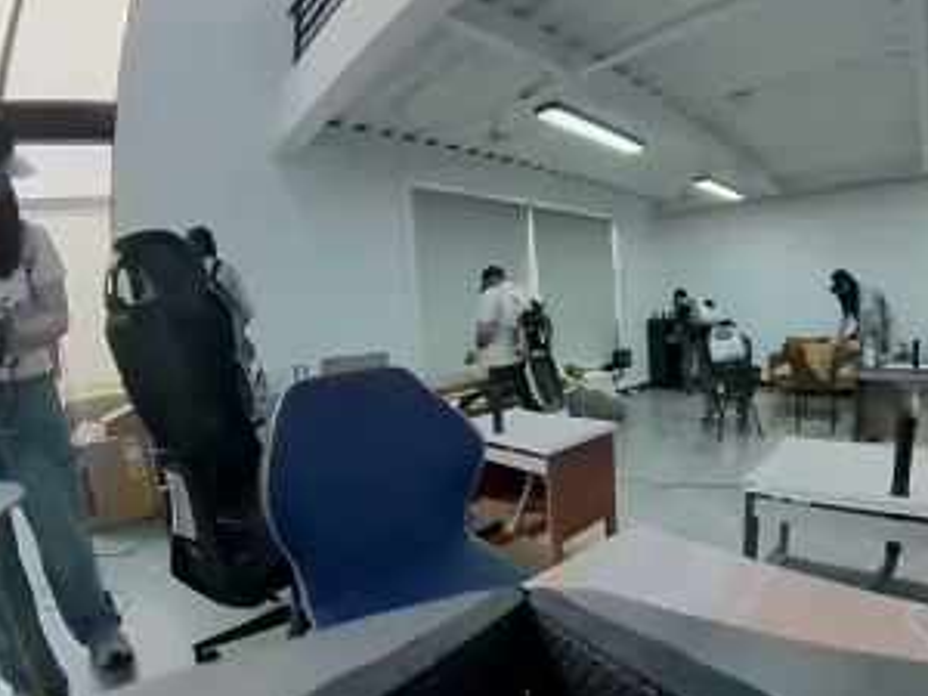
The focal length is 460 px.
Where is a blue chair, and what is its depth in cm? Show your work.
Pixel: (366, 490)
Opposite edges: (270, 528), (485, 456)
Span in the image = √((485 - 270)² + (528 - 456)²) = 227 px
True span ≈ 43.5 cm
Distance = focal length · true span / span in the image = 460 · 43.5 / 227 = 88.1 cm
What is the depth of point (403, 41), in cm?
198.0
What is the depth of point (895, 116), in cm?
312.1
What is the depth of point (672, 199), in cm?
573.8
